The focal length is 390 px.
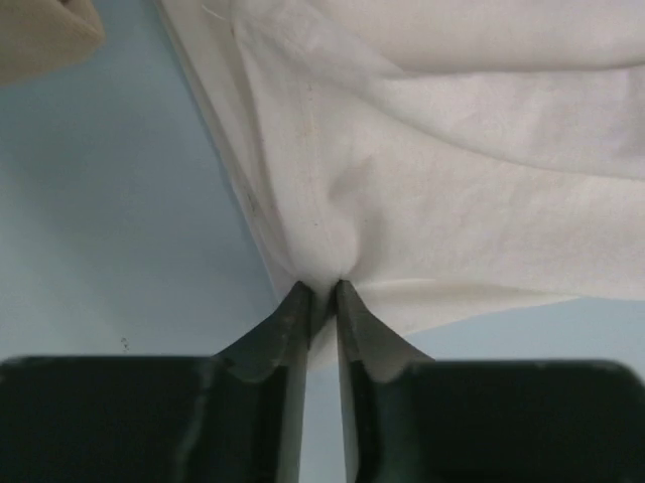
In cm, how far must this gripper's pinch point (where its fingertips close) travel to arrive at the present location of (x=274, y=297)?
2.1

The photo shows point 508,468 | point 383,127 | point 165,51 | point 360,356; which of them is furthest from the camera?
point 383,127

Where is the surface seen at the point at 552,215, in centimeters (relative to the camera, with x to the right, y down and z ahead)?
(10.0, -1.0, 16.8)

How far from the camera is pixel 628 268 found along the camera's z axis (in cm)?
17.0

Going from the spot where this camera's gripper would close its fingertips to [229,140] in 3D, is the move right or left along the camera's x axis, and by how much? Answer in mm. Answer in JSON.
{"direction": "left", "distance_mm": 32}

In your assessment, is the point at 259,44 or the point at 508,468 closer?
the point at 508,468

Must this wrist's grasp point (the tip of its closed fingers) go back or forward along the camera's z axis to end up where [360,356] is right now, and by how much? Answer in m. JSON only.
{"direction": "back", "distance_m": 0.072}

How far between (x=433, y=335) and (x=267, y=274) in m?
0.082

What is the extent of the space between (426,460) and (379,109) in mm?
142

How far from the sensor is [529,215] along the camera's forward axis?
0.168m

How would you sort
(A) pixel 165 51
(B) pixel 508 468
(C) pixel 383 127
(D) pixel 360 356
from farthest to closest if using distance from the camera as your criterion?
(C) pixel 383 127 > (A) pixel 165 51 > (D) pixel 360 356 > (B) pixel 508 468

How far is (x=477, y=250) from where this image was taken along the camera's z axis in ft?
0.548

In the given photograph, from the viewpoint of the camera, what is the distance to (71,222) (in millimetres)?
148

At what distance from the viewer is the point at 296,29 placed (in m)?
0.142

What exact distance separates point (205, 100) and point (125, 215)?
0.053 meters

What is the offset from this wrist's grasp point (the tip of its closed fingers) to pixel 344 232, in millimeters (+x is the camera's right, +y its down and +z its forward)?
(10, -20, 5)

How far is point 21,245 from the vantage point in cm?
15.1

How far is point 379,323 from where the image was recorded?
99 millimetres

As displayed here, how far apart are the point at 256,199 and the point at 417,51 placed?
8.6cm

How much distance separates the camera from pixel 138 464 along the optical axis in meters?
0.028

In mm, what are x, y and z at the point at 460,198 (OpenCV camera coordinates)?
(57, -17, 163)

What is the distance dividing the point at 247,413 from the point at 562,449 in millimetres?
34

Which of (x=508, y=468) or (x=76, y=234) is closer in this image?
(x=508, y=468)

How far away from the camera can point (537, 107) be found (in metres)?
0.159

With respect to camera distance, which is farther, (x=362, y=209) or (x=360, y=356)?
(x=362, y=209)

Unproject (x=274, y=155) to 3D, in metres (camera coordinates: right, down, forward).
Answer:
(-0.018, -0.031, 0.147)
